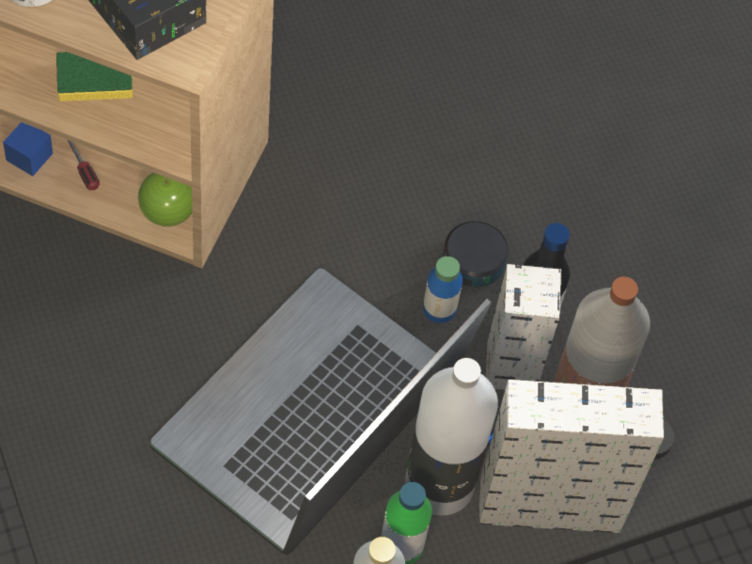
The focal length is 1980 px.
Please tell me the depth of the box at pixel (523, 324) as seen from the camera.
about 7.9 feet
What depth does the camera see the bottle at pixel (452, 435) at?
about 7.4 feet
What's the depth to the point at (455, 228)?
about 8.6 feet
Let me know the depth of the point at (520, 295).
about 7.8 feet
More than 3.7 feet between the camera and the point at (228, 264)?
yes
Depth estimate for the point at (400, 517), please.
about 7.6 feet
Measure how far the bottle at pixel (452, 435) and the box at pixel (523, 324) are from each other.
about 0.7 feet
